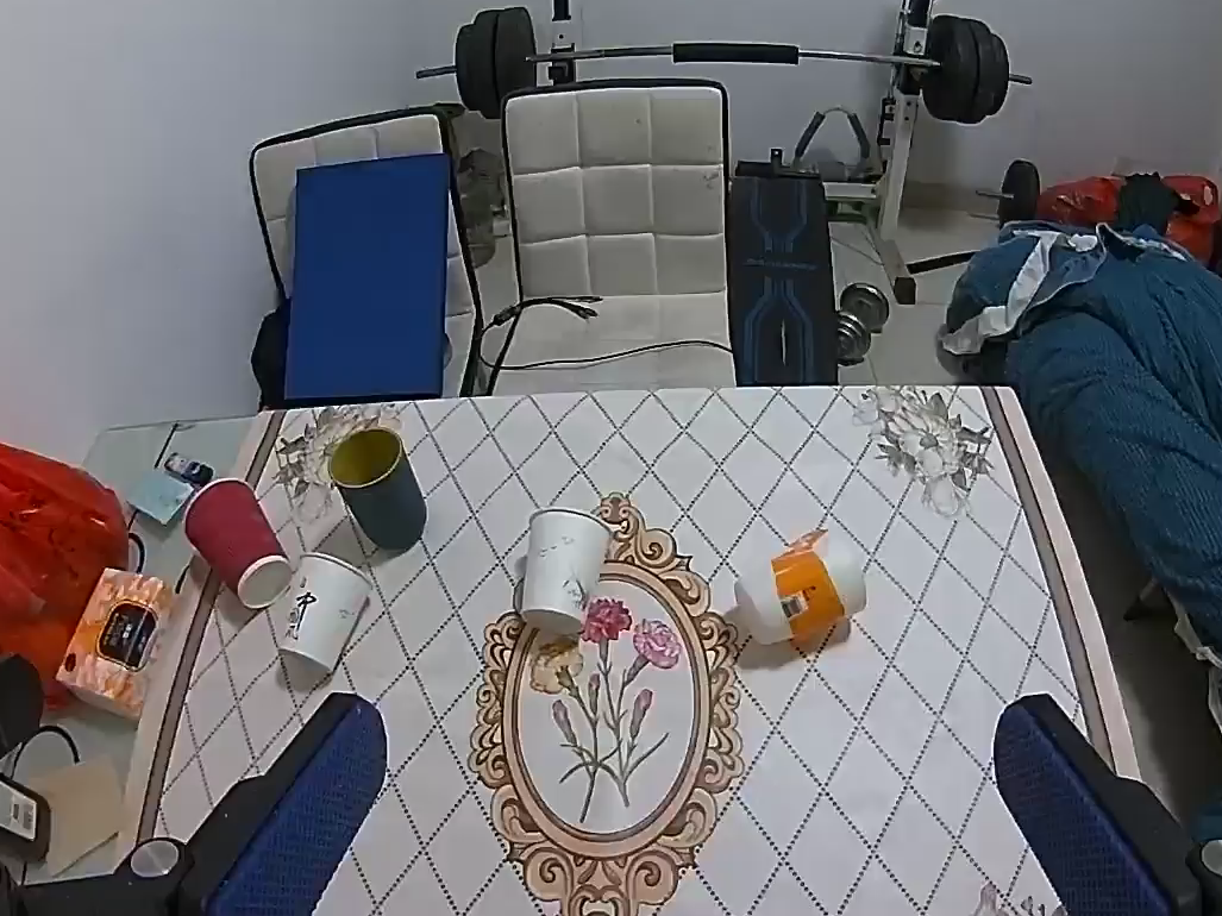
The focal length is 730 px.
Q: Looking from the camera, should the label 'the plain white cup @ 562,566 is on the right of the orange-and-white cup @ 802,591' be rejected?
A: yes
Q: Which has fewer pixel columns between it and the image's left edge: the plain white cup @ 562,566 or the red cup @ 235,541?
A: the red cup
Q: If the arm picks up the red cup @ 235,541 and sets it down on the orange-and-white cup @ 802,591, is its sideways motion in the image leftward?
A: no
